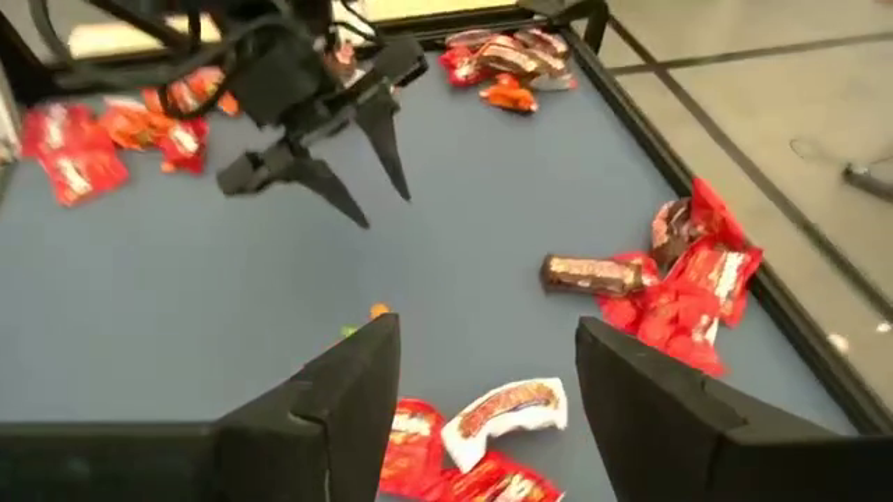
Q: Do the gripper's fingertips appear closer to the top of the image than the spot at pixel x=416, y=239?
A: No.
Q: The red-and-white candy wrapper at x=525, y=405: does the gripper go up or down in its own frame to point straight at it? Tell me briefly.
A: Move down.
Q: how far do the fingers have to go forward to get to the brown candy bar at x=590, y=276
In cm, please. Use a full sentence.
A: Along the tool axis, the brown candy bar at x=590, y=276 sits beyond the tool tip by 28.4 cm.
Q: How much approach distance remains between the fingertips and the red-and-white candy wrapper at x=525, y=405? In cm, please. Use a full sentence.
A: The forward distance from the fingertips along the gripper's pointing direction to the red-and-white candy wrapper at x=525, y=405 is 17.2 cm.
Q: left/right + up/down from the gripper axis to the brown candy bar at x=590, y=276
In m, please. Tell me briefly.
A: Move 0.119 m right and 0.110 m down.
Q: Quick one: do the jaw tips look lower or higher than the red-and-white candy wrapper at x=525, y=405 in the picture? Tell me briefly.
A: In the picture, the jaw tips appear higher than the red-and-white candy wrapper at x=525, y=405.
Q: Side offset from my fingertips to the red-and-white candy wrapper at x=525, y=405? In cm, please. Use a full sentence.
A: The left-right offset of the red-and-white candy wrapper at x=525, y=405 with respect to the end effector is 4.4 cm right.
